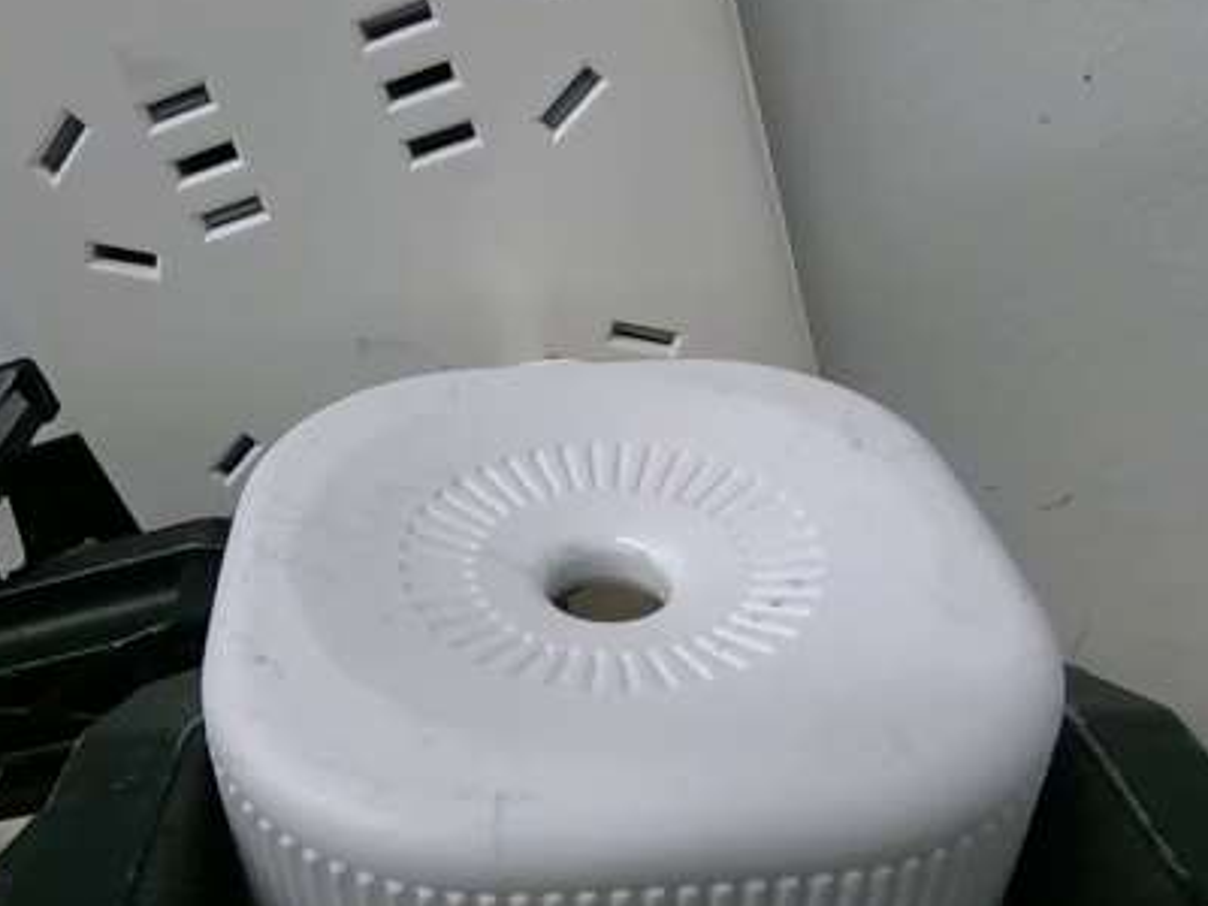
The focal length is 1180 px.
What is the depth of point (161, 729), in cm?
8.2
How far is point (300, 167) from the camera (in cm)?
12.9
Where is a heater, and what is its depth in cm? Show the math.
Pixel: (623, 744)
Edges: (228, 821), (1031, 821)
Size in the image = 1031 - 228 = 803 px
Actual size ≈ 4.9 cm
Distance from the camera = focal length · actual size / size in the image = 1180 · 4.9 / 803 = 7.2 cm
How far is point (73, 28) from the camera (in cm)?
12.2
